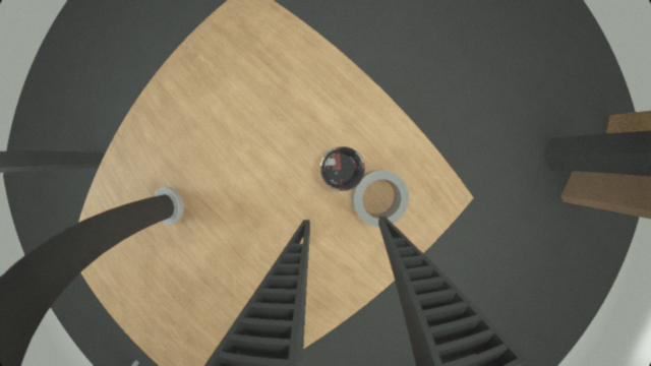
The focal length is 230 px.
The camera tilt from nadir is 4 deg.
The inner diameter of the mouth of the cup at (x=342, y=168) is 7 centimeters.
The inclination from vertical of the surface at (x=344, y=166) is 90 deg.
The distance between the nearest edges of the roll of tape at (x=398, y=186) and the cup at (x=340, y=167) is 1 centimeter.
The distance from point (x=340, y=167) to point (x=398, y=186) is 12 centimeters.
